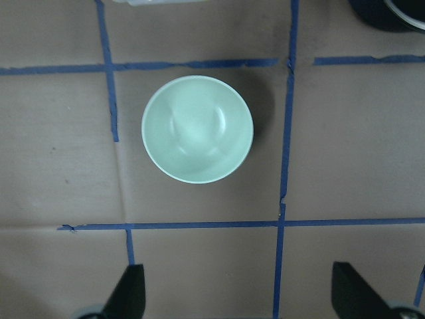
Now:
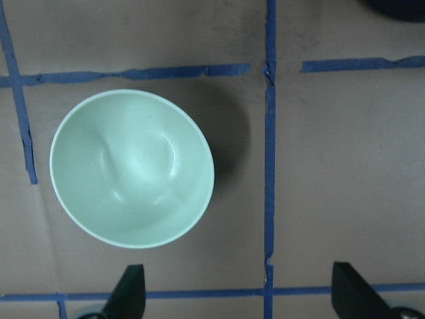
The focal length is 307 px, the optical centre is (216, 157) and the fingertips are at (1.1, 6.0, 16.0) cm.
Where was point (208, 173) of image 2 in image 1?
[247, 134]
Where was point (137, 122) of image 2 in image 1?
[196, 98]
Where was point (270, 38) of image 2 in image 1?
[292, 40]
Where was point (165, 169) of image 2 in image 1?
[213, 132]
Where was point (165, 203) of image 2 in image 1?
[213, 155]
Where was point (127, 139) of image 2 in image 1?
[187, 110]
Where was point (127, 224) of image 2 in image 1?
[188, 169]
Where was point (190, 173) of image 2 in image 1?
[232, 134]
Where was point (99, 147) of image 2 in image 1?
[169, 116]
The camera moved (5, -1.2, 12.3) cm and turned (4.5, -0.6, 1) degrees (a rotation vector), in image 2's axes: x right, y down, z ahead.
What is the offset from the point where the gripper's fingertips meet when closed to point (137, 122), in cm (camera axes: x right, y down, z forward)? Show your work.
Match in image 1: (196, 98)
Lens distortion: small
With the camera's turn undone = (196, 98) rotated by (-4.5, 0.6, -1) degrees = (199, 123)
Shift in x = 199 − 137 = 62 px
Pixels from centre = 199 − 216 = -17 px
Depth = (focal length × move right − pixels from centre × move ahead) ÷ shift = (307 × 5 − (-17) × 12.3) ÷ 62 = (1535 − (-209.1)) ÷ 62 = 1744.1 ÷ 62 = 28.1 cm
Right of the camera = (x − centre x) × depth ÷ focal length = (137 − 216) × 28.1 ÷ 307 = -7.2 cm
Down from the camera = (y − centre y) × depth ÷ focal length = (122 − 157) × 28.1 ÷ 307 = -3.2 cm
Offset = (right, down, depth) − fingertips = (-7.2, -3.2, 28.1) − (1.1, 6.0, 16.0) = (-8.3, -9.2, 12.1) cm
Between the fingers? no
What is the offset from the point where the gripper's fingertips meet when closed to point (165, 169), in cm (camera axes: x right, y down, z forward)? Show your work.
Match in image 1: (213, 132)
Lens distortion: small
With the camera's turn undone = (213, 132) rotated by (-4.5, 0.6, -1) degrees = (216, 156)
Shift in x = 216 − 165 = 51 px
Pixels from centre = 216 − 216 = 0 px
Depth = (focal length × move right − pixels from centre × move ahead) ÷ shift = (307 × 5 − 0 × 12.3) ÷ 51 = (1535 − 0) ÷ 51 = 1535 ÷ 51 = 30.1 cm
Right of the camera = (x − centre x) × depth ÷ focal length = (165 − 216) × 30.1 ÷ 307 = -5.0 cm
Down from the camera = (y − centre y) × depth ÷ focal length = (169 − 157) × 30.1 ÷ 307 = 1.2 cm
Offset = (right, down, depth) − fingertips = (-5.0, 1.2, 30.1) − (1.1, 6.0, 16.0) = (-6.1, -4.8, 14.1) cm
Between the fingers? no
